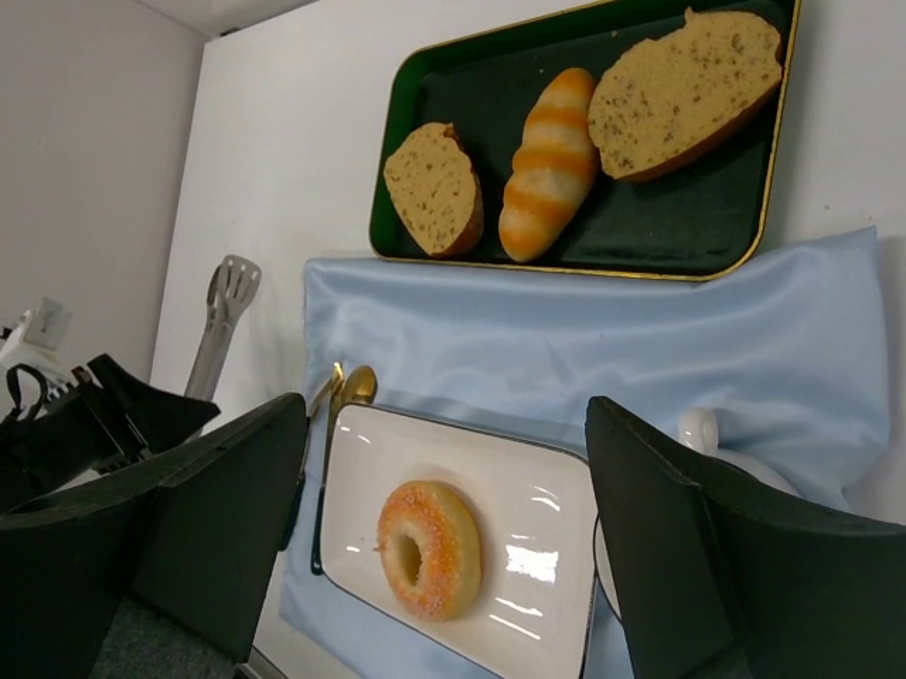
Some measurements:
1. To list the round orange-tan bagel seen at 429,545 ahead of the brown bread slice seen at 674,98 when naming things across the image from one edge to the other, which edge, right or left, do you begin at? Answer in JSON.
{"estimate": "left"}
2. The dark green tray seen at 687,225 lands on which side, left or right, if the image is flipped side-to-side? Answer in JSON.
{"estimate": "left"}
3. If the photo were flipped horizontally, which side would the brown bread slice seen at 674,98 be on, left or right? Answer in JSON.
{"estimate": "left"}
